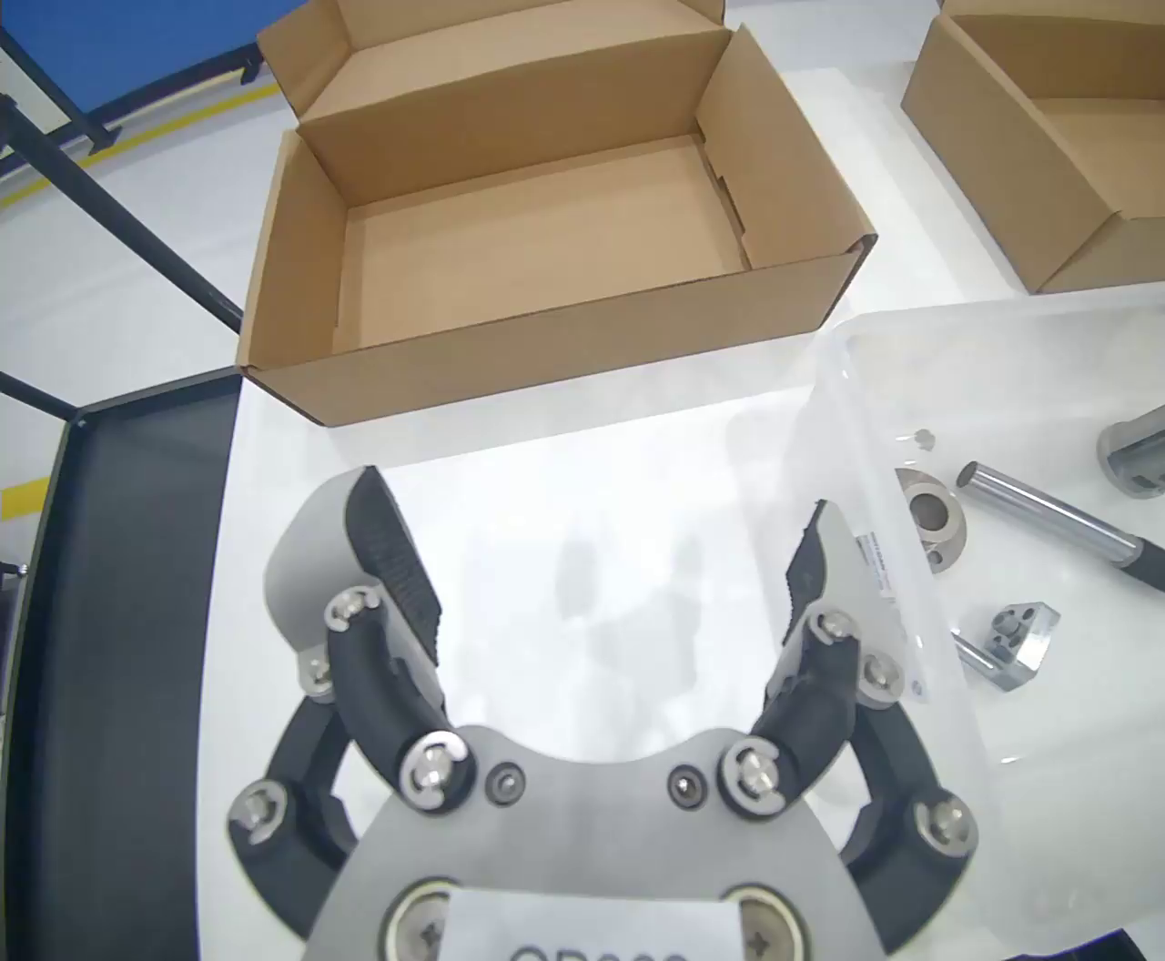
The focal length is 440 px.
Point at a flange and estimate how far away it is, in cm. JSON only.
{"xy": [933, 522], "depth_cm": 20.9}
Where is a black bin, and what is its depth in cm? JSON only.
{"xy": [110, 591], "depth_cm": 39.9}
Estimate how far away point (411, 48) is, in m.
0.351
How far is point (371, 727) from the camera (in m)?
0.069
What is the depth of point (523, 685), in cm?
21.8
